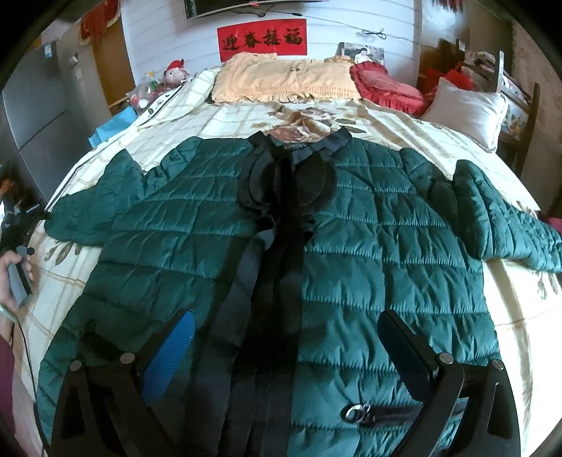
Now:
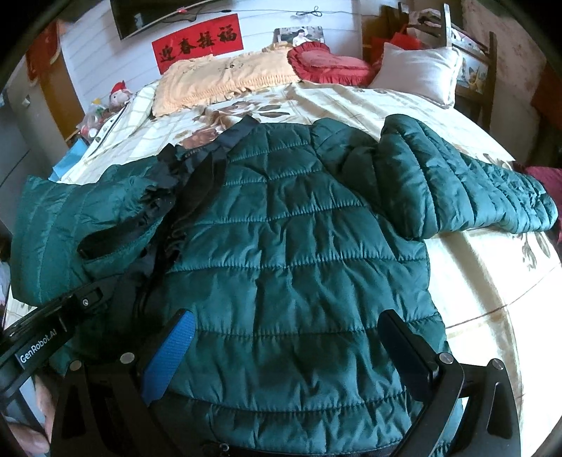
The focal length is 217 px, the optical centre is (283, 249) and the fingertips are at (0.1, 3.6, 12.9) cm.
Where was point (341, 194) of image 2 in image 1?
[433, 216]
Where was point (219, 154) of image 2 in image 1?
[323, 155]
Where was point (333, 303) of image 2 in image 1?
[437, 292]
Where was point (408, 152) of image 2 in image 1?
[478, 195]
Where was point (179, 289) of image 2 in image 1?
[319, 265]
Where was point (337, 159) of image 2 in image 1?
[427, 188]
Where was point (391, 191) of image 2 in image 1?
[468, 221]
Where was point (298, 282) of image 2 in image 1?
[412, 274]
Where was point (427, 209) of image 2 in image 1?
[488, 239]
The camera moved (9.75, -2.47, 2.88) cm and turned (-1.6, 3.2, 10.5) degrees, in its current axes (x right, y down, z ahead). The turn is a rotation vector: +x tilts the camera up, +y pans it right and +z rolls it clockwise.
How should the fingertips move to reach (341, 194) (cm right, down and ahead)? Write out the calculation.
Match in image 1: (433, 216)
Lens distortion: too large to triangulate
Estimated depth ≈ 17.8 cm
Right of the camera ≈ 5.1 cm
Down from the camera ≈ -4.8 cm
Offset = (right, down, depth) − fingertips = (5.1, -4.8, 17.8) − (0.1, 3.6, 12.9) = (5.0, -8.4, 4.9) cm
Would the fingertips close on that exact spot? no
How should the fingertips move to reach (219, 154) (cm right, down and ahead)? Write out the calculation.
Match in image 1: (323, 155)
Lens distortion: too large to triangulate
Estimated depth ≈ 24.6 cm
Right of the camera ≈ -8.1 cm
Down from the camera ≈ -12.0 cm
Offset = (right, down, depth) − fingertips = (-8.1, -12.0, 24.6) − (0.1, 3.6, 12.9) = (-8.2, -15.6, 11.7) cm
Would the fingertips close on that exact spot? no
